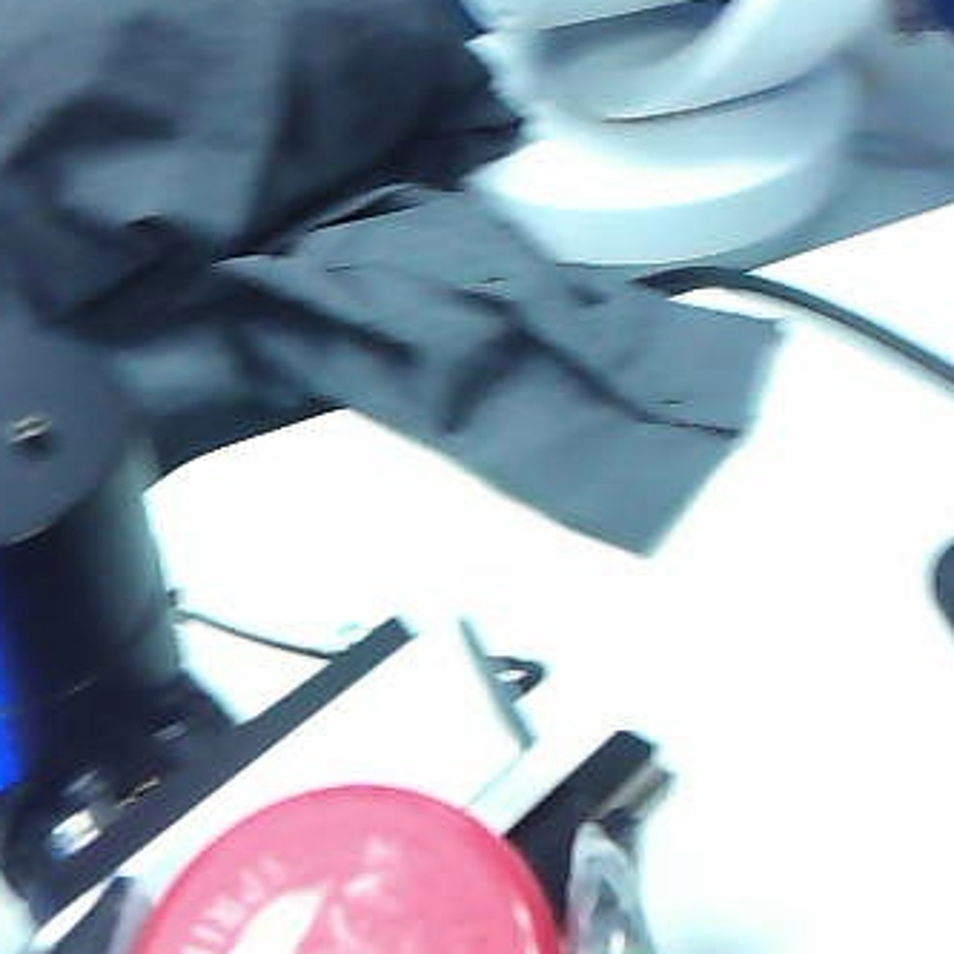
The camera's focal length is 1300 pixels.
Query: What is the current distance between the fingertips and the dark cloth at pixel (181, 107)?
A: 379.3 cm
B: 178.3 cm
C: 39.4 cm
D: 83.8 cm
Result: C
Query: I want to know the distance between the gripper fingertips and the red cap at pixel (345, 923). Use cm.
Result: 0.4 cm
